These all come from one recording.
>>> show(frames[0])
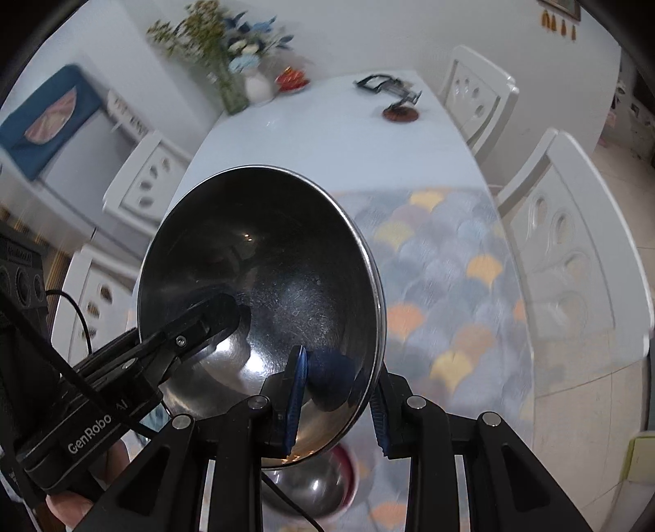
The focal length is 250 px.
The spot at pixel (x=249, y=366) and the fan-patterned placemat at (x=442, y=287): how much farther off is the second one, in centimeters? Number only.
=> 16.8
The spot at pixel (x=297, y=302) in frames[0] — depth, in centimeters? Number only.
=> 13.2
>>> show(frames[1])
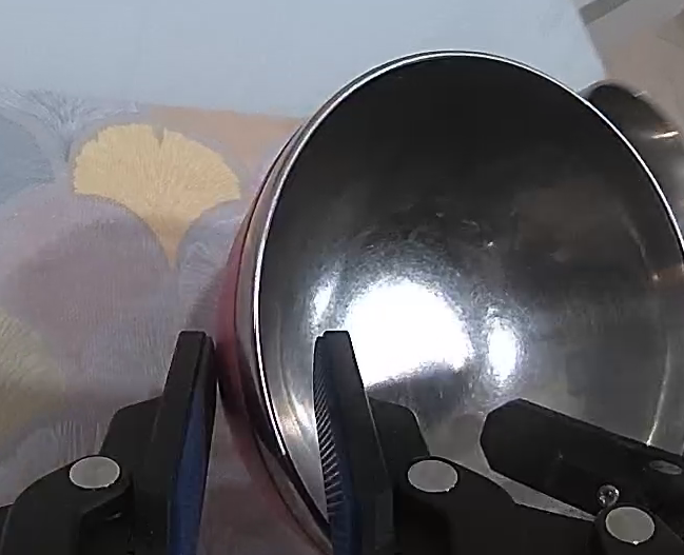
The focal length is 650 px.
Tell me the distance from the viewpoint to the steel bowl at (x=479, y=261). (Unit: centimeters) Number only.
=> 17.5
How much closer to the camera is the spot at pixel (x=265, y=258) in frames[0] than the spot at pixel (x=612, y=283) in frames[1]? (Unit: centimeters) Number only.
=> 3.7
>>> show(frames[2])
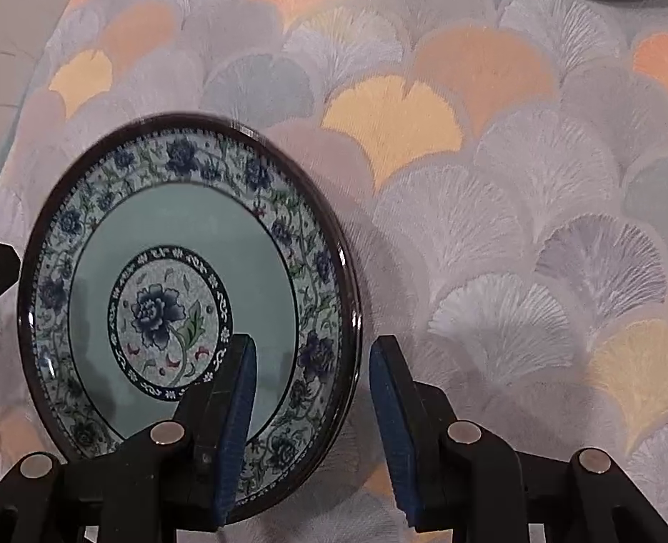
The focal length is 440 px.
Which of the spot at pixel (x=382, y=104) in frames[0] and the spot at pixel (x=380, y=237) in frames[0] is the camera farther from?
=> spot at pixel (x=382, y=104) in frames[0]
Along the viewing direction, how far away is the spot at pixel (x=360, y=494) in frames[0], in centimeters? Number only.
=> 23.0
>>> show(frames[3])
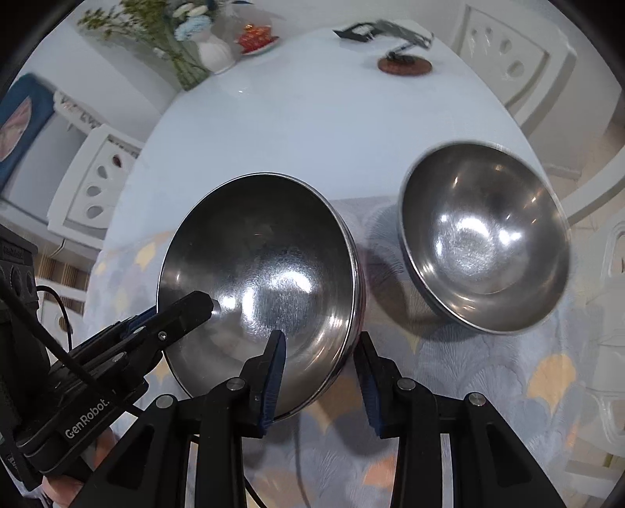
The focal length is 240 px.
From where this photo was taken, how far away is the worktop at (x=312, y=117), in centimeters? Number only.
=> 26.2
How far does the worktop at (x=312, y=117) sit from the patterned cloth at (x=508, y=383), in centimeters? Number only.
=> 34.8
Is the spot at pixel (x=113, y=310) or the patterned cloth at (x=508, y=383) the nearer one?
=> patterned cloth at (x=508, y=383)
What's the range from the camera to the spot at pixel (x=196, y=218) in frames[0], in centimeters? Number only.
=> 11.1
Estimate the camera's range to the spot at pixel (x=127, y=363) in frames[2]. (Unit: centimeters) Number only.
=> 17.8
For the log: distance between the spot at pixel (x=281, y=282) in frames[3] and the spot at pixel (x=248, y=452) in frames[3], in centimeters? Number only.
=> 15.6
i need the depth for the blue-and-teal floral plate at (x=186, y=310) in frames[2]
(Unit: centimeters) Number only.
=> 17.1
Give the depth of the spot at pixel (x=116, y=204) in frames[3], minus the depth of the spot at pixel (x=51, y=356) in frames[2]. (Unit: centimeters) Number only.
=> 22.9
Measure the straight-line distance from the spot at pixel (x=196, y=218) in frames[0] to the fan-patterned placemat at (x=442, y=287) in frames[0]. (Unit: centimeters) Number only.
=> 29.0
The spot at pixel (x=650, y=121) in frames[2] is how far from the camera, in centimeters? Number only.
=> 14.4
